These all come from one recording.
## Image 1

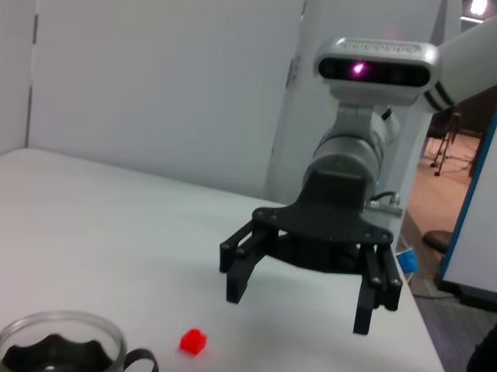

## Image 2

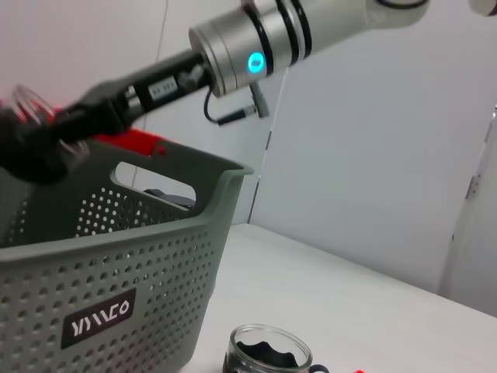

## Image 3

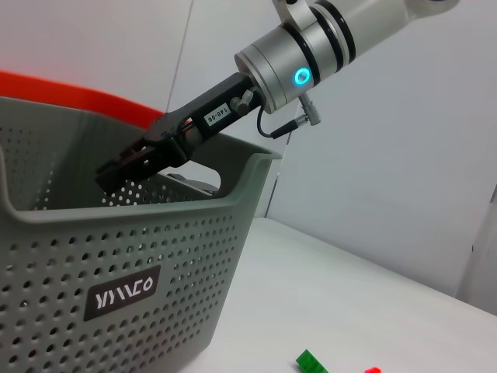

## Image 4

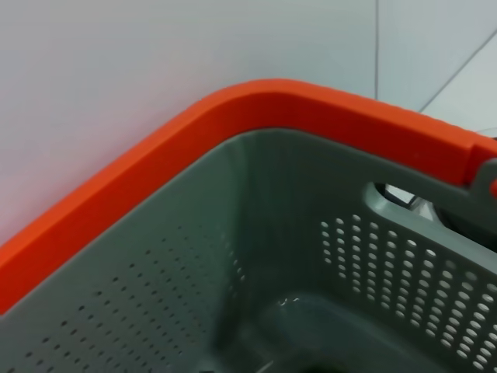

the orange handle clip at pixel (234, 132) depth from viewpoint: 23.5 cm.
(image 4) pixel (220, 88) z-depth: 24.6 cm.
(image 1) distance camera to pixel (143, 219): 64.1 cm.
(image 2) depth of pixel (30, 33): 48.6 cm.
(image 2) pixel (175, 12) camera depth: 65.5 cm.
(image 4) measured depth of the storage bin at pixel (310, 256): 31.2 cm.
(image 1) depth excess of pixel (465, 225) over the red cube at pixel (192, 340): 178.9 cm.
